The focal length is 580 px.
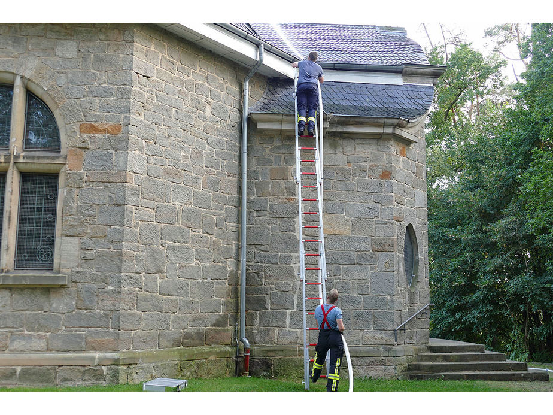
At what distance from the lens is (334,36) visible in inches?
493

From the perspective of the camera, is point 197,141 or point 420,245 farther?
point 420,245

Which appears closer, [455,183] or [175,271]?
[175,271]

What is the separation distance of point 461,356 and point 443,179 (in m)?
13.3

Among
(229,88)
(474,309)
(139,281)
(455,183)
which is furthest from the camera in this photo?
(455,183)

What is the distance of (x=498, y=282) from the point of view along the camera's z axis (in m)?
16.8

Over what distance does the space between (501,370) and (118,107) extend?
7316 mm

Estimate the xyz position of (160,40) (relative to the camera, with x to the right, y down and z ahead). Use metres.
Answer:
(-1.64, -2.35, 8.20)

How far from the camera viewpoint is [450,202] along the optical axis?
19.8 meters

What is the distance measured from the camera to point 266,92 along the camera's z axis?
10.0 m

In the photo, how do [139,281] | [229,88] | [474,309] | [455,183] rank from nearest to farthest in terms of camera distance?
[139,281] → [229,88] → [474,309] → [455,183]

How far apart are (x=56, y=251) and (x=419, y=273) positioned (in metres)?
6.00

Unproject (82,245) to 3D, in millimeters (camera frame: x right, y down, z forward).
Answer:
(-2436, 482, 7328)

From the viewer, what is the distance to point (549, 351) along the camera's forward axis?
1642 centimetres

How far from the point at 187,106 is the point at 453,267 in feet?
38.2

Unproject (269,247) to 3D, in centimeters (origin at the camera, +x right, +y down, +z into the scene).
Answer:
(-11, 63, 912)

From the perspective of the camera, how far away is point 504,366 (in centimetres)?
964

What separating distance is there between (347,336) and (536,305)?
28.1 ft

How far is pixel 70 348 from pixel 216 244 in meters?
2.56

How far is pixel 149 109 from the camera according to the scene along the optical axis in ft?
26.1

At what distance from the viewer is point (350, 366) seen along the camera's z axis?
6.40 meters

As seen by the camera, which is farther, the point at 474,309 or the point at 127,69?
the point at 474,309

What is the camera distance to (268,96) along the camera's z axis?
998 centimetres
